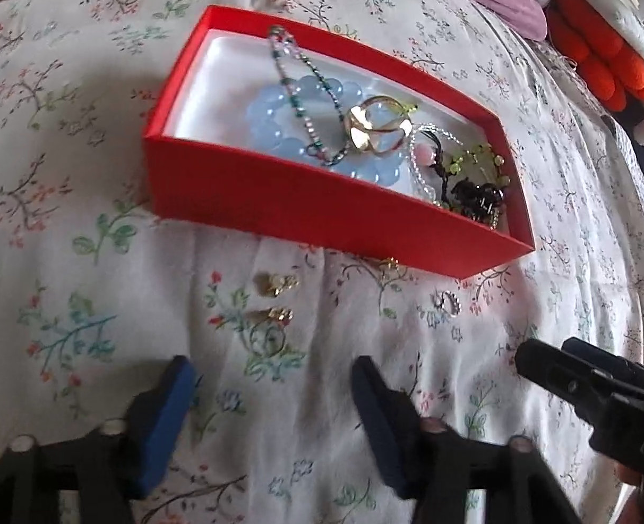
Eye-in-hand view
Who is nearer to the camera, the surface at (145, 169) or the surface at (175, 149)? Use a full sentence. Of the surface at (175, 149) and the surface at (145, 169), the one nearer the lens is the surface at (175, 149).
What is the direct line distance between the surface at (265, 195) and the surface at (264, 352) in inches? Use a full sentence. The surface at (265, 195) and the surface at (264, 352) sit about 2.5 in from each other.
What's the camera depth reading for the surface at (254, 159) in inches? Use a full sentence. The z-distance from the camera to the surface at (254, 159) is 3.9 in.
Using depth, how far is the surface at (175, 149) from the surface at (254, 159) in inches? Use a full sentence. The estimated distance from the surface at (254, 159) to the surface at (175, 149) is 1.0 in.
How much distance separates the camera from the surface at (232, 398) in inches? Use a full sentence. From the lens, the surface at (232, 398) is about 4.7 in away.
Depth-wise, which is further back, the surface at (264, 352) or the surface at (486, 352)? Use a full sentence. From the camera's viewpoint, the farther of the surface at (264, 352) and the surface at (486, 352) is the surface at (486, 352).
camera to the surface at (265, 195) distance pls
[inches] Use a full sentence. The camera sees the surface at (265, 195) at a depth of 4.7 in.
